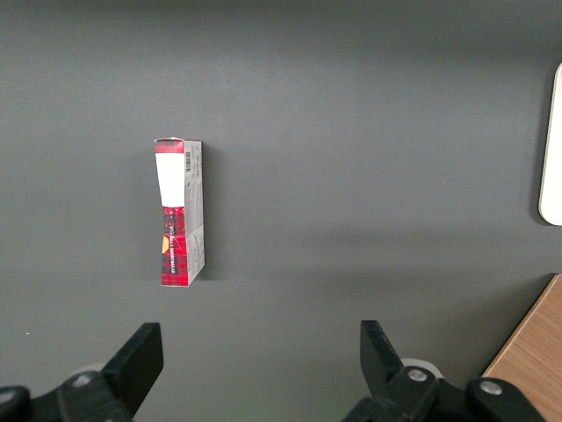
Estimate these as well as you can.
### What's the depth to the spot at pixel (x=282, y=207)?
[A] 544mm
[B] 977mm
[A] 544mm

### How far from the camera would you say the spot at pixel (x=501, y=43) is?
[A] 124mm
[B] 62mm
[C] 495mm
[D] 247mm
[C] 495mm

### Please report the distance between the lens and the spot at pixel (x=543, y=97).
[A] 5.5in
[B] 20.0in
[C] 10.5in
[B] 20.0in

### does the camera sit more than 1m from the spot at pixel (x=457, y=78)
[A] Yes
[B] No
[B] No

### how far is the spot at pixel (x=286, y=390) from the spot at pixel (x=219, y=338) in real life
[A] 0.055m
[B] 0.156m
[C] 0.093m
[B] 0.156m

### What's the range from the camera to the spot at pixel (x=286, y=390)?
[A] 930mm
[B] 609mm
[B] 609mm

